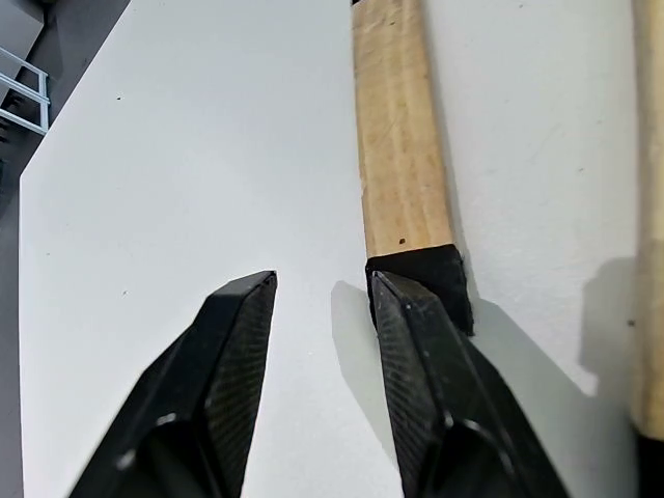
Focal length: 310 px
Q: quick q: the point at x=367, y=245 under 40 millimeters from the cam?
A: Nope.
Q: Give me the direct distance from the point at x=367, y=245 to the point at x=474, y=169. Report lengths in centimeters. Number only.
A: 4
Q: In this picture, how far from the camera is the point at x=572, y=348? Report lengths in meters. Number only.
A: 0.08
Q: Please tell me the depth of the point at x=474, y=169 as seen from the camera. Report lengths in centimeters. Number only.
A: 9
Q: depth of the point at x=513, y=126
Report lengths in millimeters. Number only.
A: 91
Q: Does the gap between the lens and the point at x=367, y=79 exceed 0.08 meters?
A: Yep.
